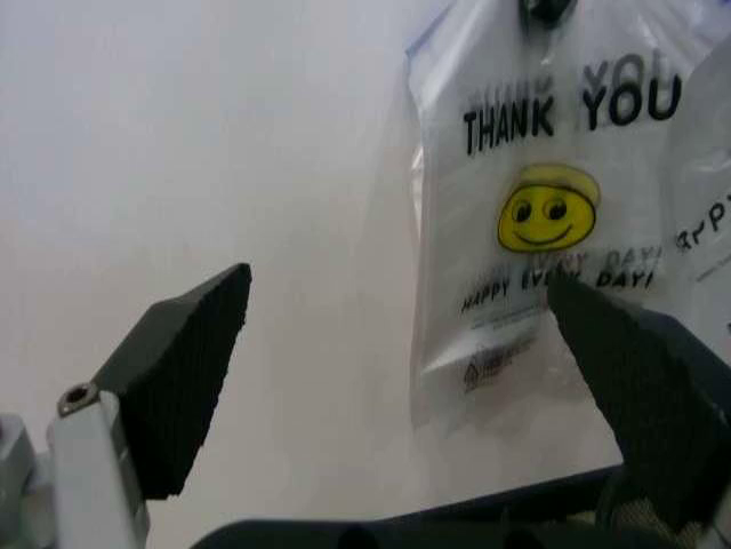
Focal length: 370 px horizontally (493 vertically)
So how far is the bag at <546, 108> from the yellow smiley at <549, 214>? Measure in centimeters. No need to be exact. -> Best guess: 9 cm.
How wide must the gripper open to fit around the yellow smiley? Measure in centimeters. No need to be exact. -> Just about 10 cm.
Could you estimate how far the yellow smiley is from the camera? Measure in centimeters. No need to be exact. -> I'd say 42 cm.
What's the distance to the bag at <546, 108> from the camera position? Measure in centimeters. No need to be exact. -> Approximately 39 cm.
